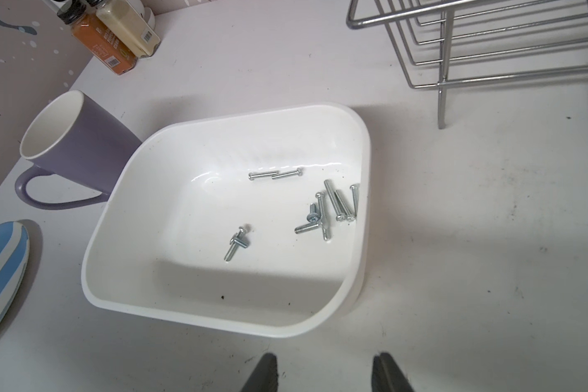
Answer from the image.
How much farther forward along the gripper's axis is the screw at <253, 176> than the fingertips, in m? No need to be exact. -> ~0.22 metres
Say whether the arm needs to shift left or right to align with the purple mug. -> Left
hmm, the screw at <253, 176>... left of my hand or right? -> Left
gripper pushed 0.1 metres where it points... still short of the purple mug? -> Yep
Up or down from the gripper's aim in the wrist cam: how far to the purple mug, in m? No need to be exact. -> Up: 0.02 metres
